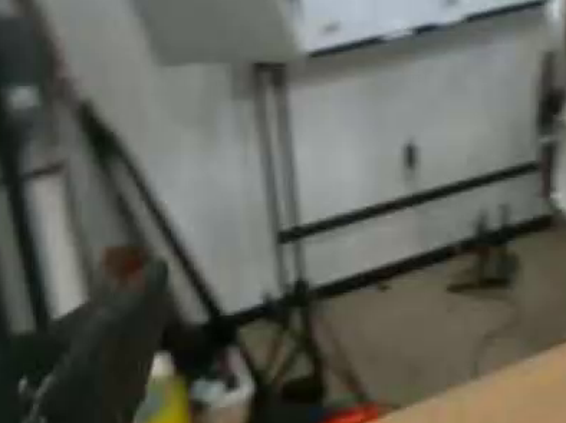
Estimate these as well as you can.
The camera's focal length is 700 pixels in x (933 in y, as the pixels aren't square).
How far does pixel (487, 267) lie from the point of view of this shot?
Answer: 2.84 m.
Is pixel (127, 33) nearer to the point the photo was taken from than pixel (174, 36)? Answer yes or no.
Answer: No.
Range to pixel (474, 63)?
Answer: 2.99 m.
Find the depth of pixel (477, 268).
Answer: 2.88 m.
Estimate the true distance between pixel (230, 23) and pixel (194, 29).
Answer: 0.12 m.
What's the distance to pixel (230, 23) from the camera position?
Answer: 1.64 m.
